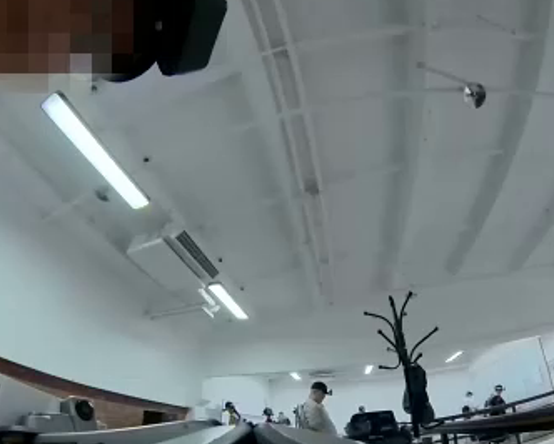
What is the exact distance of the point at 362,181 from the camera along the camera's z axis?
11.725 ft

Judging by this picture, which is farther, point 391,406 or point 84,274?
point 391,406

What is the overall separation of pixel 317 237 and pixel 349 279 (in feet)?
5.032

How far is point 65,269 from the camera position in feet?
9.813

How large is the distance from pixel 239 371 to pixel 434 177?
5.049 m

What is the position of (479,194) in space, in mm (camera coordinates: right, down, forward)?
(3211, -628, 3685)

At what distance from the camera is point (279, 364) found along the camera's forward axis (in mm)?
4666

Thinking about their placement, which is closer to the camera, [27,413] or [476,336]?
[27,413]

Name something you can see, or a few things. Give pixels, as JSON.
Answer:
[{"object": "white ceiling", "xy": [381, 67]}]

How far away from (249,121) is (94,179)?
2.018m

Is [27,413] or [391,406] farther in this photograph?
[391,406]

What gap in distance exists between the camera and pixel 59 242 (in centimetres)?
302.9

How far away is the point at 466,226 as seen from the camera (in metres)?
4.128

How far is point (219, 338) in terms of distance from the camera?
522.8 cm

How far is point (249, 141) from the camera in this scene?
9.993ft

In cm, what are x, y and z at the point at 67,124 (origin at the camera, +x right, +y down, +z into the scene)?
(-176.7, -98.7, 188.0)

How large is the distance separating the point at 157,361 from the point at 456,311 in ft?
20.218

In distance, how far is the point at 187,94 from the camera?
8.663 feet
